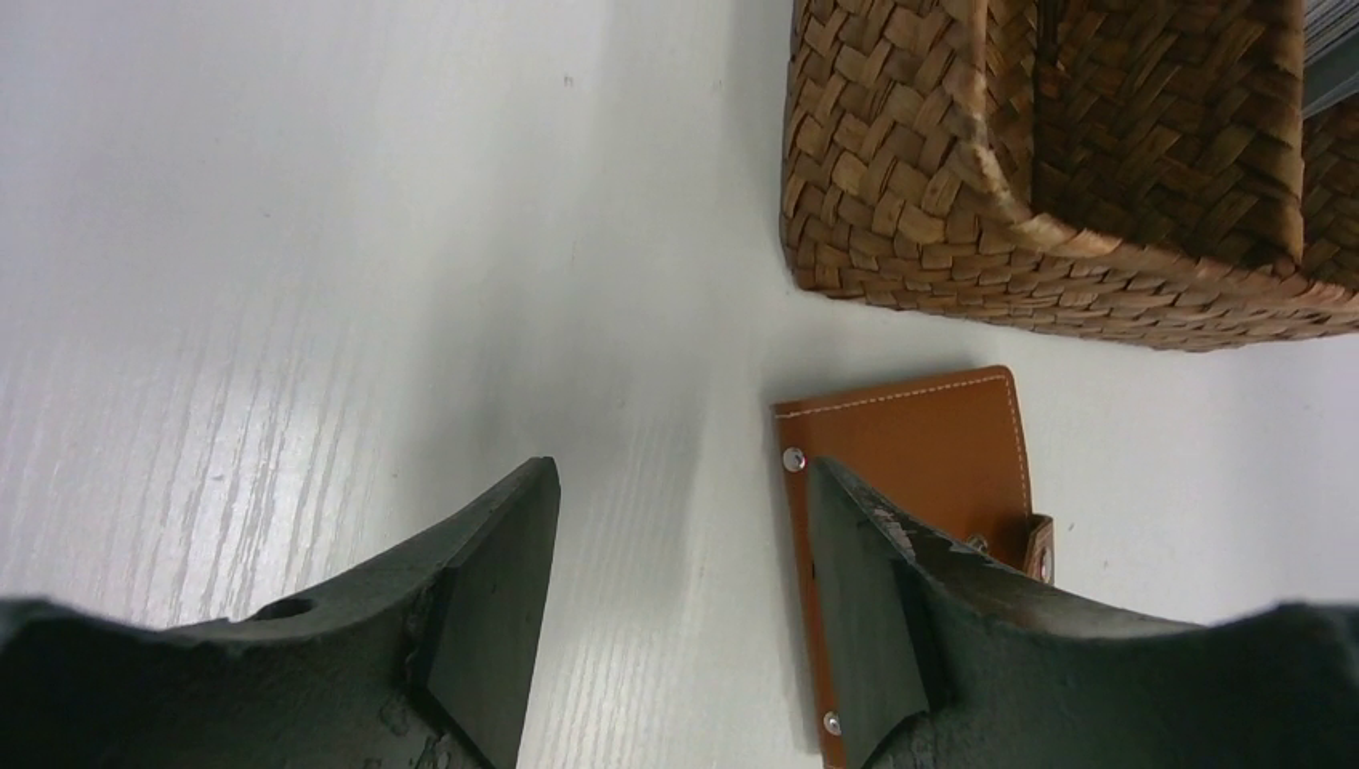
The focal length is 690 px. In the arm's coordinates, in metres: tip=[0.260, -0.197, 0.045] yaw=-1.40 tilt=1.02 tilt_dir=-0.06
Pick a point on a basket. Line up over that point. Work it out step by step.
Basket: pixel (1055, 247)
Where the gripper would land: (634, 469)
Gap right in the image ~ 0.064 m
Gap up in the image ~ 0.044 m
Image right, in the arm's axes = (cos(yaw), sin(yaw)) = (cos(-1.40), sin(-1.40)) = (0.170, -0.985)
Image up, in the arm's axes = (-sin(yaw), cos(yaw)) = (0.985, 0.170)
Move = gap right * image right + gap up * image up = 0.064 * (0.170, -0.985) + 0.044 * (0.985, 0.170) = (0.054, -0.056) m
Target = tip + move = (0.260, -0.197) + (0.054, -0.056) = (0.314, -0.253) m
Distance to move = sqrt(0.054**2 + (-0.056)**2) = 0.078 m
Already lined up (within 0.02 m)? 0.078 >= 0.02, so no
